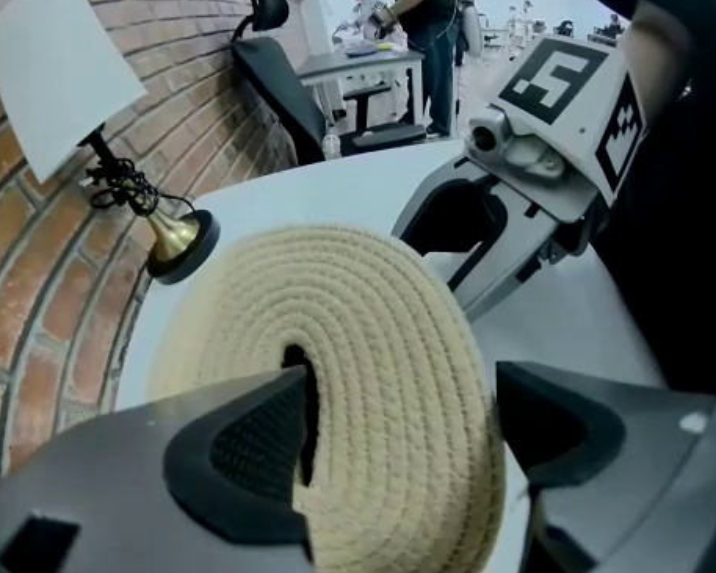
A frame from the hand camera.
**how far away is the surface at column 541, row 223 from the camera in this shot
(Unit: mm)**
99 mm

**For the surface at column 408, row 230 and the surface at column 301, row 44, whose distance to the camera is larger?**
the surface at column 301, row 44

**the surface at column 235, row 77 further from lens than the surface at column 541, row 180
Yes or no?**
yes

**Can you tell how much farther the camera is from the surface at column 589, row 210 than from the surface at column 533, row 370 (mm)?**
20 mm

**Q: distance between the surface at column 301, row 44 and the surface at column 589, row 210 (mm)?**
2479 mm

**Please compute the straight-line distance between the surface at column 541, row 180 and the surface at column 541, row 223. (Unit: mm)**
26 mm

